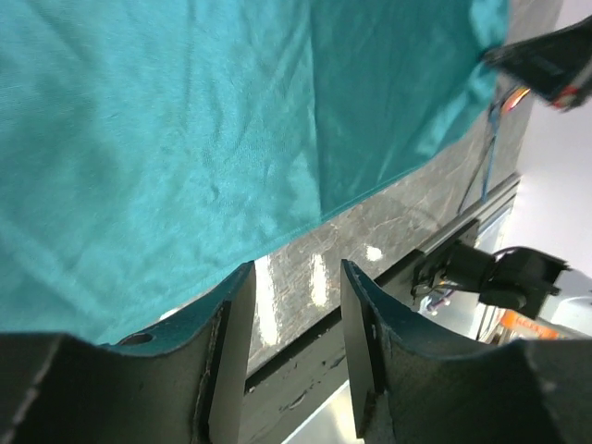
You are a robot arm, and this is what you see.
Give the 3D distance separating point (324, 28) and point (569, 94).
about 23.3cm

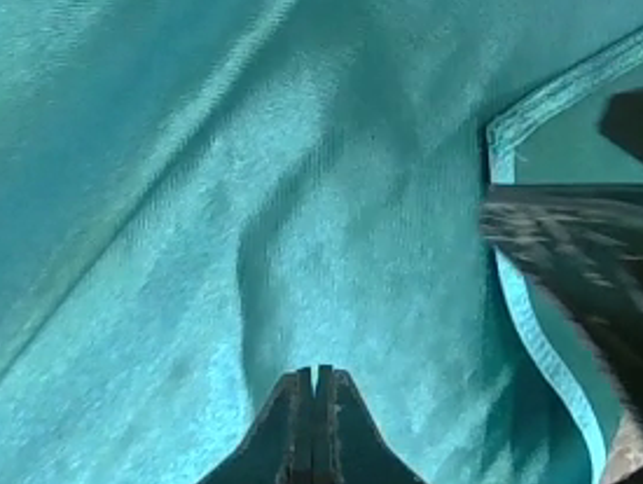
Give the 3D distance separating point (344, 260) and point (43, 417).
about 7.4cm

